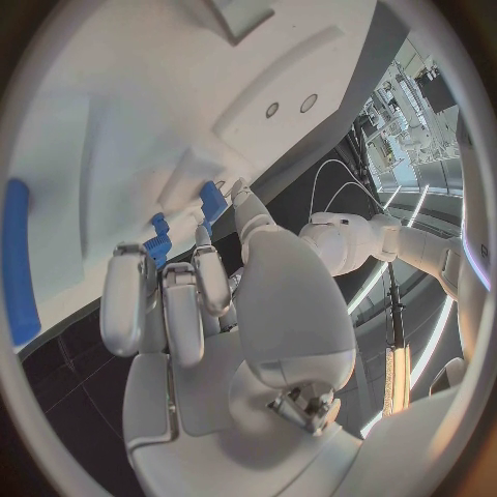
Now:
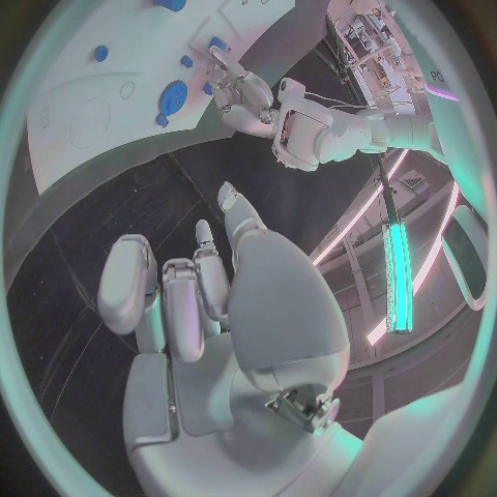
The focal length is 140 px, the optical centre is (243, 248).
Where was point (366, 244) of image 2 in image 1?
[366, 324]
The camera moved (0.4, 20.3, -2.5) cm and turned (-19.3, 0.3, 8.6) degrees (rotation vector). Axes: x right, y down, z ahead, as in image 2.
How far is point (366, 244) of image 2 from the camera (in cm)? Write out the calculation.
Match in image 1: (366, 324)
Lens distortion: too large to triangulate
Depth ≈ 243.5 cm
